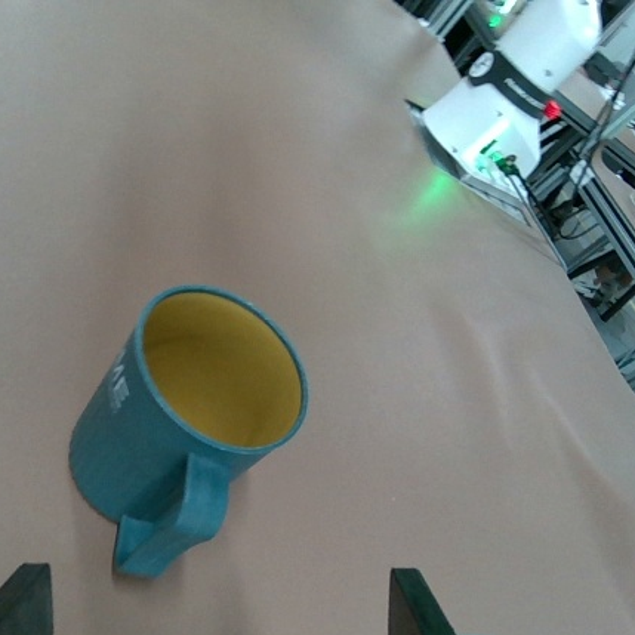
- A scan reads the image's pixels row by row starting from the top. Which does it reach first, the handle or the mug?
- The mug
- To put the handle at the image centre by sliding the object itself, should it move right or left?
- Right
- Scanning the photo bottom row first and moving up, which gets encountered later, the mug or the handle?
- The mug
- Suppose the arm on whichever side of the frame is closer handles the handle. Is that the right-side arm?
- No
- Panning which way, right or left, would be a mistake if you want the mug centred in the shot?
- Right
